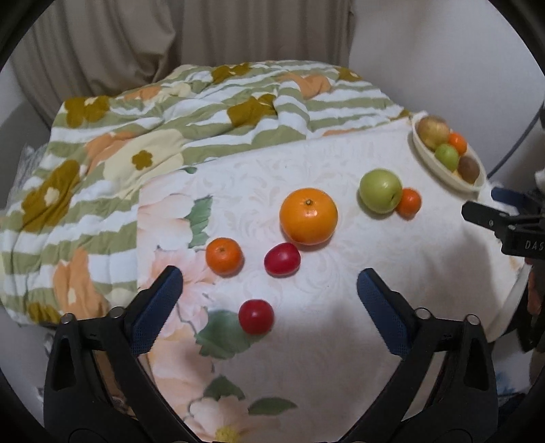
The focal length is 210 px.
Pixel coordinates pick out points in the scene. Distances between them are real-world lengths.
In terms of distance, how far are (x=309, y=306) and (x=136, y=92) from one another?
1028mm

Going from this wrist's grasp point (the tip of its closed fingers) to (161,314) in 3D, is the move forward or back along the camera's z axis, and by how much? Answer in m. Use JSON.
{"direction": "back", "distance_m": 0.051}

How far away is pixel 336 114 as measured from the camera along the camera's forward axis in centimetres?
70.6

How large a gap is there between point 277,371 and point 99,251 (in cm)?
49.9

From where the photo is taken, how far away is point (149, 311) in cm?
6.9

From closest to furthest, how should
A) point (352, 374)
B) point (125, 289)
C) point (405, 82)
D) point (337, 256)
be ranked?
point (352, 374) → point (337, 256) → point (125, 289) → point (405, 82)

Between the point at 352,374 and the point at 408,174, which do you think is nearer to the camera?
the point at 352,374

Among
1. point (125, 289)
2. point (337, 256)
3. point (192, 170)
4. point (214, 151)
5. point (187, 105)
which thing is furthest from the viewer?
point (187, 105)

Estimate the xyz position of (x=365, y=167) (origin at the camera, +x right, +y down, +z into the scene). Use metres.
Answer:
(0.140, -0.061, 0.288)

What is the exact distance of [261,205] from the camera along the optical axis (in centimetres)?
24.8

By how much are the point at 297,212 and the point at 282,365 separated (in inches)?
5.76

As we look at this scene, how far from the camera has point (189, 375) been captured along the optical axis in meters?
0.140

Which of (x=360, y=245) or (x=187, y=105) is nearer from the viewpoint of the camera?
(x=360, y=245)

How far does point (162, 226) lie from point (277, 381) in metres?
0.211

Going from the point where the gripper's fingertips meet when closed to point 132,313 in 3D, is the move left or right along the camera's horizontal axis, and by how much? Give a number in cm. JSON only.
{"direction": "left", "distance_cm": 5.5}

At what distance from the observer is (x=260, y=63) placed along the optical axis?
0.958 metres

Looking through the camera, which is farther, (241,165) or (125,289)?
(125,289)

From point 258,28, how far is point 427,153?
4.066 ft

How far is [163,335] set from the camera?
16.0cm

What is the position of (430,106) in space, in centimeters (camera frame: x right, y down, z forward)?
(77.8, -49.9, 71.2)

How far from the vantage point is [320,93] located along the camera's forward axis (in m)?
0.795

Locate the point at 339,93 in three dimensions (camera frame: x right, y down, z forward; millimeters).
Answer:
(298, -504, 793)

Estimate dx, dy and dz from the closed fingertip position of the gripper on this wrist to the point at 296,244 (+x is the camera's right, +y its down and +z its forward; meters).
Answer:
(0.027, 0.004, 0.091)

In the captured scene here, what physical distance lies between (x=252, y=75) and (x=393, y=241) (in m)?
0.989

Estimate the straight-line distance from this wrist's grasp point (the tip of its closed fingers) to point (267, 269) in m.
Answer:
0.066

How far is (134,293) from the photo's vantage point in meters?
0.376

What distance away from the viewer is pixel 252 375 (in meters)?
0.145
